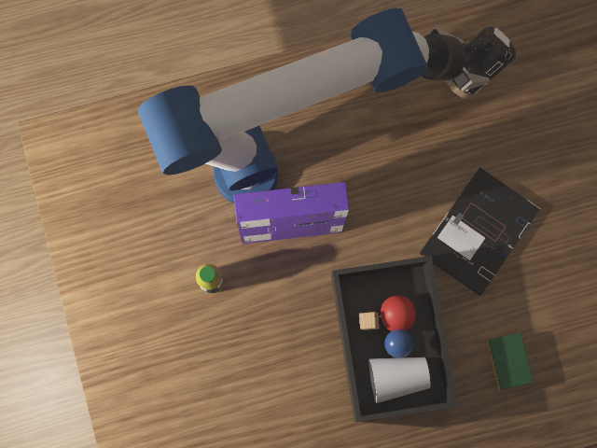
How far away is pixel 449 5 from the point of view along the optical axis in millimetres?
3121

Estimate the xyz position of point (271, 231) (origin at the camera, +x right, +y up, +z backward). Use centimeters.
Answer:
(-5.2, -1.4, -208.6)

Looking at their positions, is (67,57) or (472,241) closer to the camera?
(472,241)

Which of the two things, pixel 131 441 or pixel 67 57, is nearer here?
pixel 131 441

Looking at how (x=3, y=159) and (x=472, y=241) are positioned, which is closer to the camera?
(x=472, y=241)

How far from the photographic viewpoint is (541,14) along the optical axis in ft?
7.55

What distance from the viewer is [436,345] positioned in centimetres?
217.7

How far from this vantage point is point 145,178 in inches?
87.79

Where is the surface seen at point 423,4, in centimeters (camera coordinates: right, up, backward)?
(36.3, 64.1, -312.1)

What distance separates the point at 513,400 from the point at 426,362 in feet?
0.69

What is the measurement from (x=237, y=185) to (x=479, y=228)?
1.738 feet

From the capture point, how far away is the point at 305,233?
7.124 ft

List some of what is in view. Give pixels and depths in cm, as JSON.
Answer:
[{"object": "cube", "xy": [368, 321], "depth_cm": 211.8}, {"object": "book", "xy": [479, 231], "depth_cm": 220.8}]

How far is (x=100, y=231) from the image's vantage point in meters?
2.21

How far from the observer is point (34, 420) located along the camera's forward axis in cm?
291.0

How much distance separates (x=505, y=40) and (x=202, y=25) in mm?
1239

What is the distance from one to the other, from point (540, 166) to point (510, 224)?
0.14m

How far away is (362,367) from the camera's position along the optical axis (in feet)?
7.11
